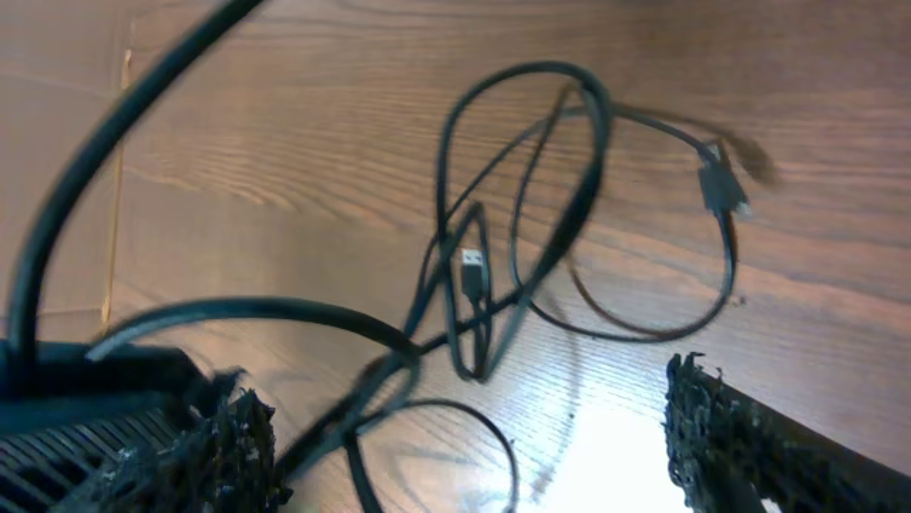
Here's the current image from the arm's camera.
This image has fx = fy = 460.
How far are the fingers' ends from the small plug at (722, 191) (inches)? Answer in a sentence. The small plug at (722, 191) sits 10.6 inches from the gripper's fingertips.
